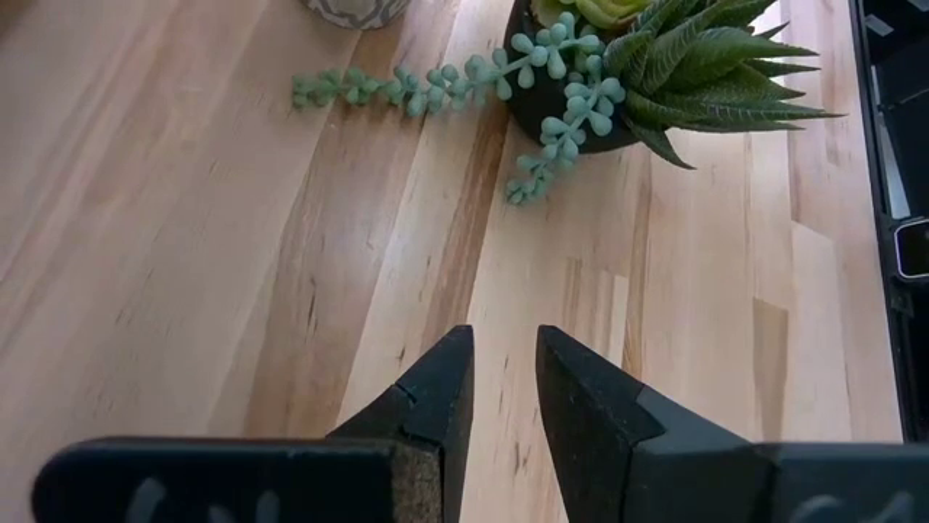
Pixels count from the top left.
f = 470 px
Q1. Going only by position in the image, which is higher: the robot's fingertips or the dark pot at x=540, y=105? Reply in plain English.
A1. The dark pot at x=540, y=105 is higher in the image.

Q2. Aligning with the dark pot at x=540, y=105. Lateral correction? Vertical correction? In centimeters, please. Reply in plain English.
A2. Aiming the tool tip at the dark pot at x=540, y=105 without moving forward requires 2 cm to the right and 5 cm up.

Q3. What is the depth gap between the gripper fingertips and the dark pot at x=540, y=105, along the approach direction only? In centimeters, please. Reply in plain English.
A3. The forward distance from the fingertips along the approach axis to the dark pot at x=540, y=105 is 13 cm.

